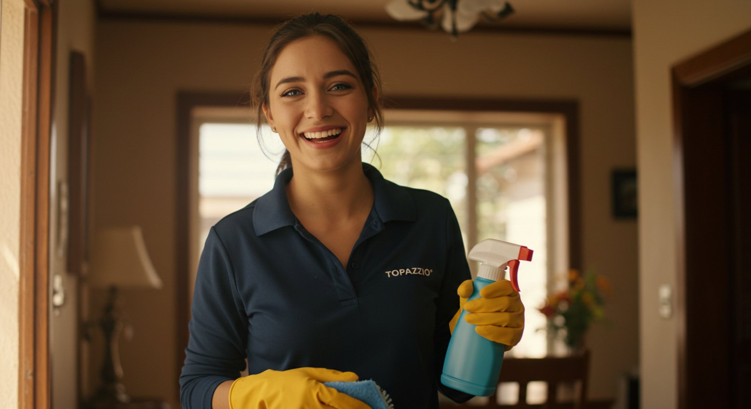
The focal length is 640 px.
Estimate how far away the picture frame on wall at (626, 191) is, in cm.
451.2
